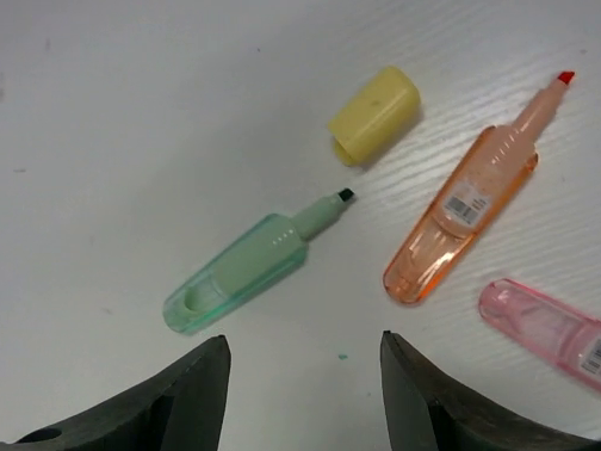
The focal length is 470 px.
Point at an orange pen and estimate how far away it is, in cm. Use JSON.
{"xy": [497, 165], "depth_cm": 19.7}
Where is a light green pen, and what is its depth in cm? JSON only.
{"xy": [272, 251], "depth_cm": 22.7}
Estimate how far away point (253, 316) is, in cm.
24.2
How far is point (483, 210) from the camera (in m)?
0.20
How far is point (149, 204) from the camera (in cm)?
26.0
